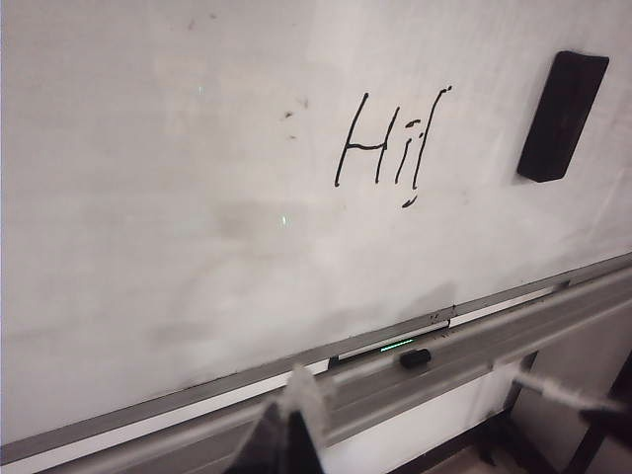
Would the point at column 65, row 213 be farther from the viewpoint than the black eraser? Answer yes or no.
no
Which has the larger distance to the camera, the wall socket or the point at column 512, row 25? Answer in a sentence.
I don't see any wall socket in this image.
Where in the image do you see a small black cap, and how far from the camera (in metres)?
column 415, row 358, 0.502 m
